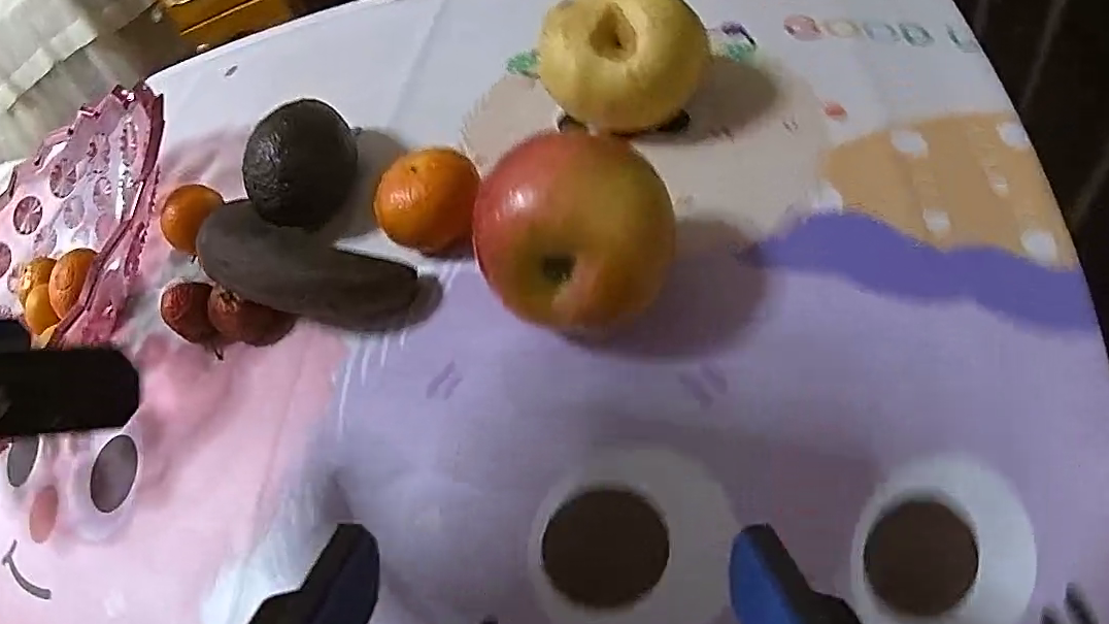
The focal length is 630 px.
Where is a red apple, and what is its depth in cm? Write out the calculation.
Pixel: (571, 223)
Opposite edges: (472, 232), (674, 232)
Apparent size = 674 - 472 = 202 px
True size ≈ 6.3 cm
Distance from the camera = focal length * true size / apparent size = 630 * 6.3 / 202 = 19.6 cm
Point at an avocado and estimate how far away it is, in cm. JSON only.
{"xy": [302, 149], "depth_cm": 25.0}
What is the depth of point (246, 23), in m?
1.141
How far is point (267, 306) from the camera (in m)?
0.235
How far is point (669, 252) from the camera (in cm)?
19.0
